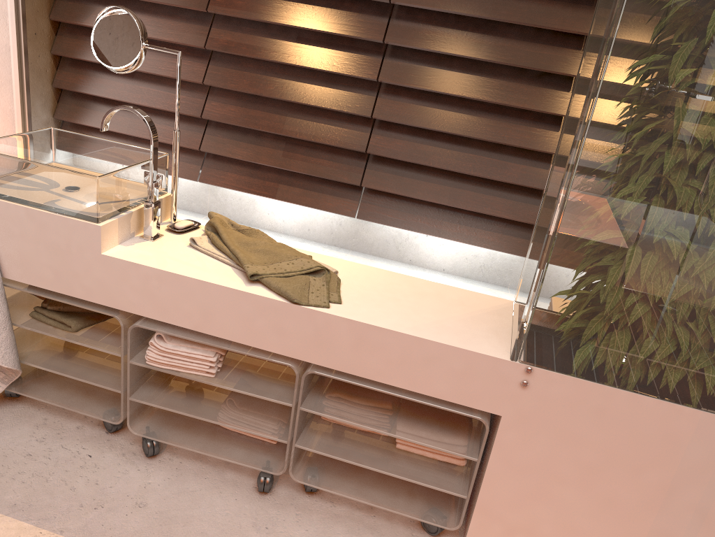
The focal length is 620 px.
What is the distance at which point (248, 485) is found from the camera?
5.83 feet

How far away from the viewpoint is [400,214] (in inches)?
136

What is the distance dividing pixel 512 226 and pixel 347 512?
6.75 feet

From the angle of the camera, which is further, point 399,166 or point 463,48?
point 399,166

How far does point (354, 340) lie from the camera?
1.52 m

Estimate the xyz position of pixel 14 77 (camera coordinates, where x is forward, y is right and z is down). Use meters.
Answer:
(3.46, -1.92, -1.06)

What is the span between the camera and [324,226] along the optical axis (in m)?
3.76

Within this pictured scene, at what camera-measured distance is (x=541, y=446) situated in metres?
1.49

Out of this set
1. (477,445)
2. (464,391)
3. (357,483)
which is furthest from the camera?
(357,483)

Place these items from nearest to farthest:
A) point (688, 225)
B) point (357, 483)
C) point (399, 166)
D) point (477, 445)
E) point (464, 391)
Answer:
1. point (688, 225)
2. point (464, 391)
3. point (477, 445)
4. point (357, 483)
5. point (399, 166)

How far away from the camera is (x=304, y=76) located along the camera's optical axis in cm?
337

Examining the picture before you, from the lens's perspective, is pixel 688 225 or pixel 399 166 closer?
pixel 688 225

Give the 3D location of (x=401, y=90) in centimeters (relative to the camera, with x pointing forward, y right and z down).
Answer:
(328, 23, -94)

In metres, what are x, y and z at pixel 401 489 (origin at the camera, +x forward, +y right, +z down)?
(1.75, 0.13, 0.62)

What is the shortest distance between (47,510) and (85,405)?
353 millimetres

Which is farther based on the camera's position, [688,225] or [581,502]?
[581,502]

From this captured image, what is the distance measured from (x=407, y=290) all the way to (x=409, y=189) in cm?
176

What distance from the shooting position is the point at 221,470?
1.82 metres

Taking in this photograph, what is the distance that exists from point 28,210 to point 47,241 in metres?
0.09

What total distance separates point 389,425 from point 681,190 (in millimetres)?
885

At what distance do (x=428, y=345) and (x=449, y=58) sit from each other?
2.13 metres

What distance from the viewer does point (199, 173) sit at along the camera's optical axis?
3.69 m

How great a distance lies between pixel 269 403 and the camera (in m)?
1.83
